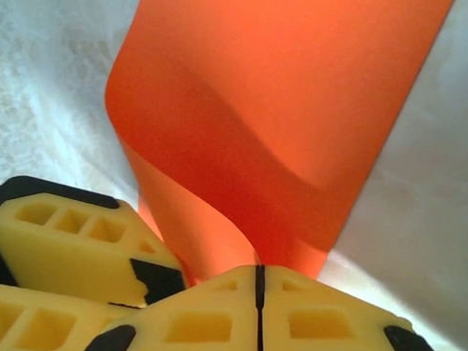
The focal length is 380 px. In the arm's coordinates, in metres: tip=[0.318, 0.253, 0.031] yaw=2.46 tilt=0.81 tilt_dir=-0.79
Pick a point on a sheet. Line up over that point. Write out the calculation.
Sheet: at (288, 52)
Where the gripper would land: (311, 251)
Error right in the image ≈ -0.010 m
Error up in the image ≈ 0.054 m
Image right, in the arm's axes = (cos(yaw), sin(yaw)) = (cos(2.46), sin(2.46)) = (-0.777, 0.630)
Image up, in the arm's axes = (-sin(yaw), cos(yaw)) = (-0.630, -0.777)
Move = error right × image right + error up × image up = -0.010 × (-0.777, 0.630) + 0.054 × (-0.630, -0.777) = (-0.026, -0.048) m
Goal = tip + move = (0.318, 0.253) + (-0.026, -0.048) = (0.292, 0.205) m
Length of the move = √((-0.026)² + (-0.048)²) = 0.055 m
Lined up before the move (within 0.02 m)? 0.055 ≥ 0.02, so no
